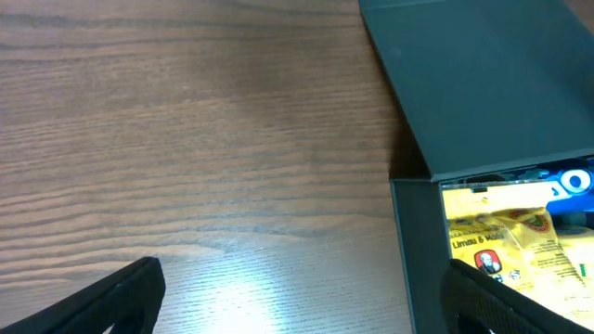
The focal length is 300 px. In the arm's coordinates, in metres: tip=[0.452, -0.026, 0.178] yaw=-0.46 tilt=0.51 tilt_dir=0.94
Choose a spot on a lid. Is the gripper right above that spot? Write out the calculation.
Lid: pixel (487, 59)
Where the gripper would land: (279, 213)
Offset right in the picture ≈ 0.177 m
Offset up in the picture ≈ 0.134 m
Picture right, in the arm's axes = (cos(yaw), sin(yaw)) = (cos(-0.46), sin(-0.46)) = (0.896, -0.444)
Picture up, in the arm's axes = (-sin(yaw), cos(yaw)) = (0.444, 0.896)
Move = offset right * picture right + offset up * picture up = 0.177 * (0.896, -0.444) + 0.134 * (0.444, 0.896) = (0.218, 0.041) m
Goal = tip + move = (0.452, -0.026) + (0.218, 0.041) = (0.670, 0.015) m
Distance to move = sqrt(0.218^2 + 0.041^2) = 0.222 m
Lined up (within 0.02 m)? 0.222 >= 0.02, so no
